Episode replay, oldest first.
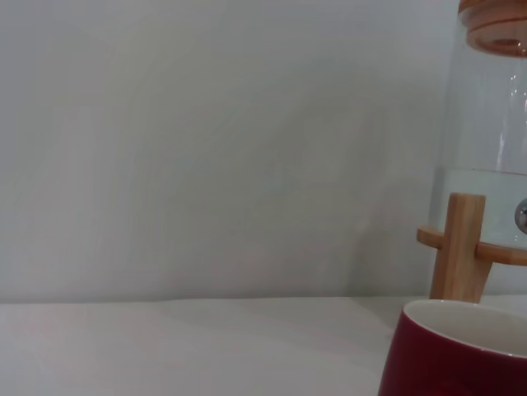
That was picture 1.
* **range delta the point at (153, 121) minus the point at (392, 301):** -4.1in
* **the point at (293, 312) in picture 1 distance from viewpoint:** 19.8in
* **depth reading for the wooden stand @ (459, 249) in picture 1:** 15.6in
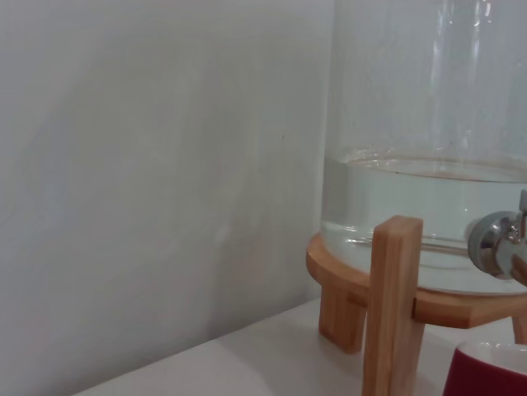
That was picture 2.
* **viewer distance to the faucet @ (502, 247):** 9.4in
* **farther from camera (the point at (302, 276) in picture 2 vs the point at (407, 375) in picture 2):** the point at (302, 276) in picture 2
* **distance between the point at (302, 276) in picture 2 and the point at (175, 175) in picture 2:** 7.0in
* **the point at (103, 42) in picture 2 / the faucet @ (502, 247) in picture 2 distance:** 9.8in
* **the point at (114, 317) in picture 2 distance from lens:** 14.1in
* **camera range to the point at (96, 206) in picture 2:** 13.1in
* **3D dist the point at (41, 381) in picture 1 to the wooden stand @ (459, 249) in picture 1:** 12.3in
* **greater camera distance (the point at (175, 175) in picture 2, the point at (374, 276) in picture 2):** the point at (175, 175) in picture 2
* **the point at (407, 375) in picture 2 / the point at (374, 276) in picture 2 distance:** 2.5in
